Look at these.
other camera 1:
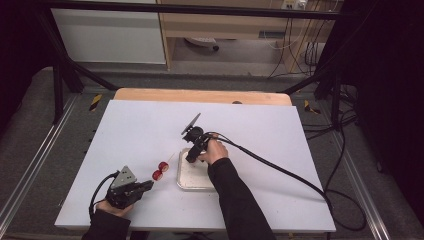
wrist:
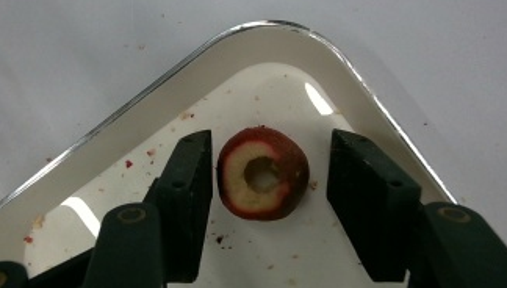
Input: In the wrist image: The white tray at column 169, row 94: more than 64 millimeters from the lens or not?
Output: yes
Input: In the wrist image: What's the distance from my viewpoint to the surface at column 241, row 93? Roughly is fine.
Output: ~121 millimeters
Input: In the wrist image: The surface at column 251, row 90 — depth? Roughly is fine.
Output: ~121 millimeters
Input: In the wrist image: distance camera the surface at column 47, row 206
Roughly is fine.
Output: ~125 millimeters
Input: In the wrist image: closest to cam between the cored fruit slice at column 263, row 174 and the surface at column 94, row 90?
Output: the cored fruit slice at column 263, row 174
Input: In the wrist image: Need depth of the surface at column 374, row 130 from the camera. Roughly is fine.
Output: ~99 millimeters
